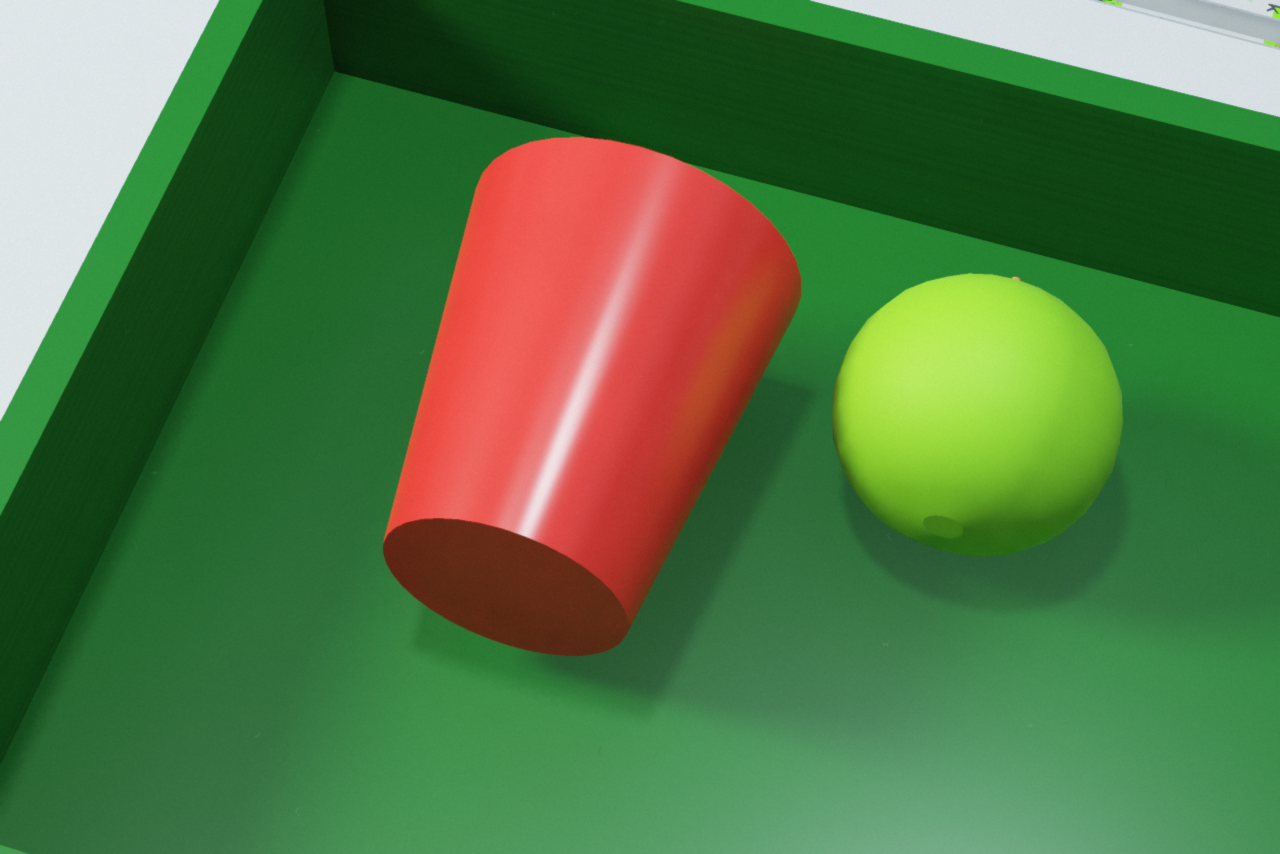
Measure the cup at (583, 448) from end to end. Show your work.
True size ~ 13.0 cm
Edges: (530, 650), (662, 154)
Apparent size = sqrt((662 - 530)**2 + (650 - 154)**2) = 513 px
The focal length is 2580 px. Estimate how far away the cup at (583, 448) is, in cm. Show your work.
Distance from the camera = focal length * true size / apparent size = 2580 * 13.0 / 513 = 65.4 cm
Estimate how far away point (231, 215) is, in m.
0.721
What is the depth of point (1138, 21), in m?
0.792
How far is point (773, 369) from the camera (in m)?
0.724
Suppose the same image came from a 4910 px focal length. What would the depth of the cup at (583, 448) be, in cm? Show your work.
Distance from the camera = focal length * true size / apparent size = 4910 * 13.0 / 513 = 124.4 cm
